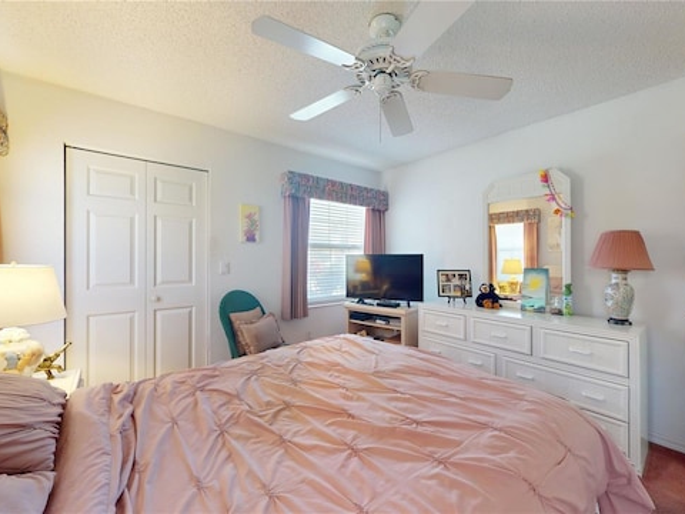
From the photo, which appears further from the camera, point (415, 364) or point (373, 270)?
point (373, 270)

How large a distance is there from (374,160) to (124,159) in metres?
2.38

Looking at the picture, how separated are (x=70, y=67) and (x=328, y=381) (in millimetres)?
2406

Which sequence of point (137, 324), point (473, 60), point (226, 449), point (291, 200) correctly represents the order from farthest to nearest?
point (291, 200), point (137, 324), point (473, 60), point (226, 449)

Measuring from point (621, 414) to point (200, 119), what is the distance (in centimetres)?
363

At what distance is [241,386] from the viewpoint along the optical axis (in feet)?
4.77

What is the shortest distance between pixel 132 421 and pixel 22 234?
189cm

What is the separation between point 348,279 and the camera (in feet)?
12.0

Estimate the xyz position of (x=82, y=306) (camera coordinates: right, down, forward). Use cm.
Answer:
(-181, 35, 249)

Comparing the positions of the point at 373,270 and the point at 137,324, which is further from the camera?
the point at 373,270

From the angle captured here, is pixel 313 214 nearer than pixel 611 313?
No

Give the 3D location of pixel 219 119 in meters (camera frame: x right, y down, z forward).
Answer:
(-1.00, -1.14, 2.85)

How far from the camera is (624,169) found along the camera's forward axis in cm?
228

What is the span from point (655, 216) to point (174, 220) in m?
3.56

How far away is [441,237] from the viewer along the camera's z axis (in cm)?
354

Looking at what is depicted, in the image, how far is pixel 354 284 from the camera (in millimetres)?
3615

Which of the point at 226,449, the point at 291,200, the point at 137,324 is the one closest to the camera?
the point at 226,449

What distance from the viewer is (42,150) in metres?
2.37

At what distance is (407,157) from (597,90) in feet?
5.98

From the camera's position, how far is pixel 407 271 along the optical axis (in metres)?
3.35

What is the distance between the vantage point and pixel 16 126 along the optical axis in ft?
7.53

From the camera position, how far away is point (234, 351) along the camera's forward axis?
114 inches

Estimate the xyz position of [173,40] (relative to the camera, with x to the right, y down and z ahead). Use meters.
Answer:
(-0.88, -1.14, 1.84)
